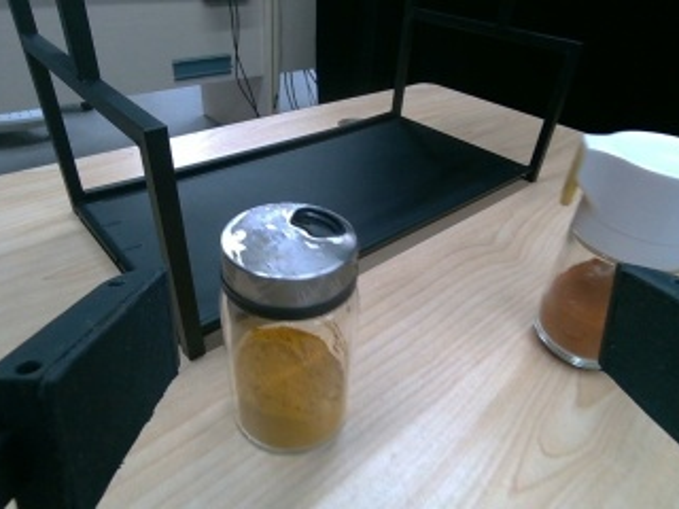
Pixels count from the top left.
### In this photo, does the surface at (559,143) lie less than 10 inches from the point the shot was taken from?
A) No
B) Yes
A

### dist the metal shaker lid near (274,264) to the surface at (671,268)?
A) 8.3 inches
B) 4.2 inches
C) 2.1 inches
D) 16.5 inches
A

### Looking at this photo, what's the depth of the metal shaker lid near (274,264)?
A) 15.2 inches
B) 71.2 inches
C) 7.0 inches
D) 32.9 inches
C

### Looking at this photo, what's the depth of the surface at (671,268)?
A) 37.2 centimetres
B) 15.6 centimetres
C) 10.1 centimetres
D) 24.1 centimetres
D

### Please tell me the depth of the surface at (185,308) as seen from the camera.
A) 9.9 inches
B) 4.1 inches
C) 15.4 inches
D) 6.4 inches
A

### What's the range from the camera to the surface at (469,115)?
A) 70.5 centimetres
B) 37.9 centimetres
A

